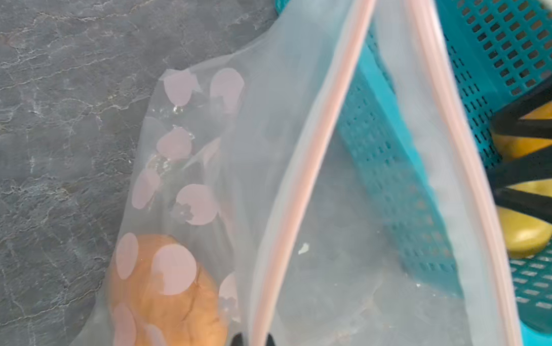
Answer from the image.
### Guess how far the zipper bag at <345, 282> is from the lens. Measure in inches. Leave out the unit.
11.0

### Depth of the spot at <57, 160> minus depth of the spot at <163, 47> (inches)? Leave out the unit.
-1.9

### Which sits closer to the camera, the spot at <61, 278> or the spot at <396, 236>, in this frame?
spot at <61, 278>

